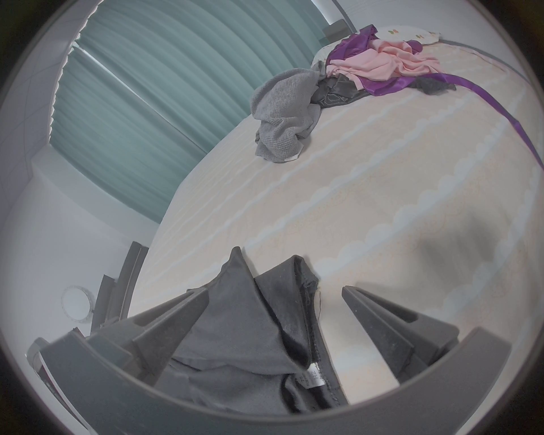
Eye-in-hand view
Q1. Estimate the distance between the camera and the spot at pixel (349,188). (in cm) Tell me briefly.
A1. 14.7cm.

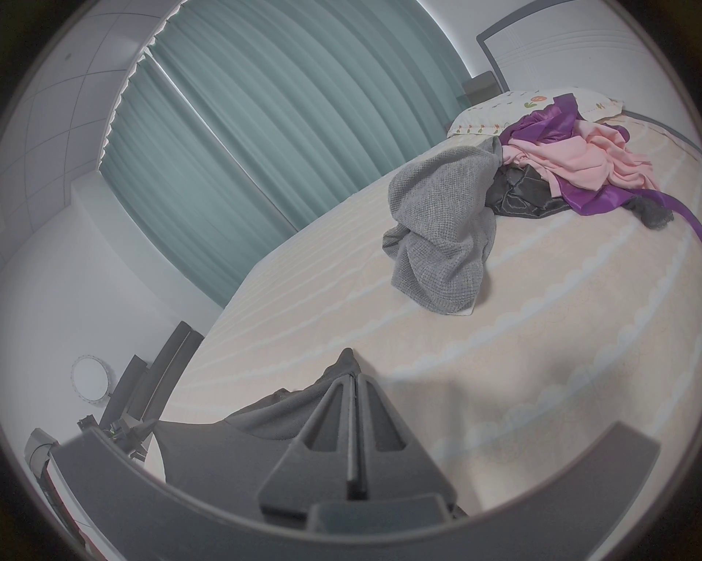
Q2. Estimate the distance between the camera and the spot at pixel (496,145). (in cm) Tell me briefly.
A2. 21.6cm.

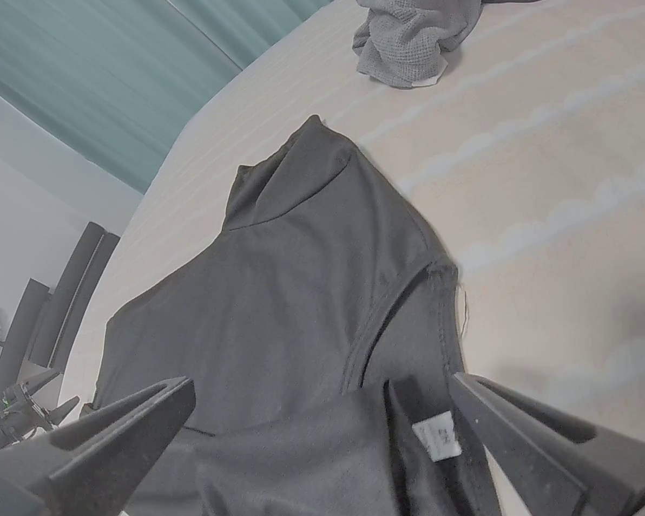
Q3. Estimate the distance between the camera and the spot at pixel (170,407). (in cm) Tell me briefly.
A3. 7.4cm.

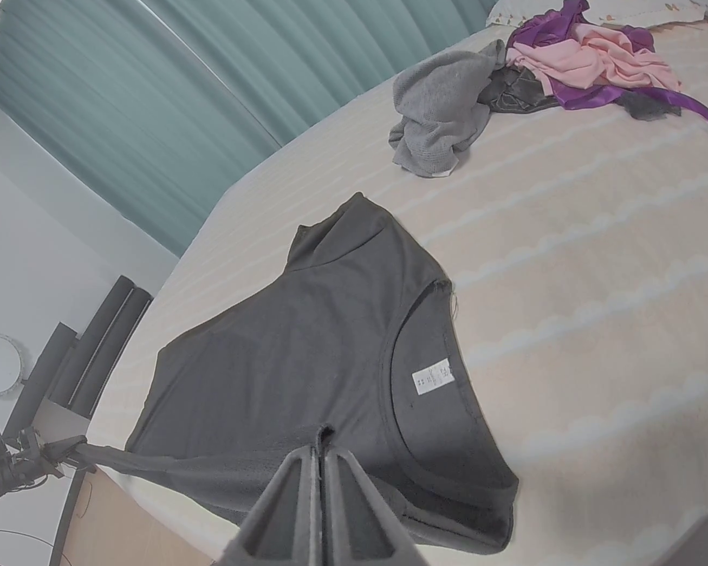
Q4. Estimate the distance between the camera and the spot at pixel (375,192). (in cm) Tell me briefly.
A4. 45.1cm.

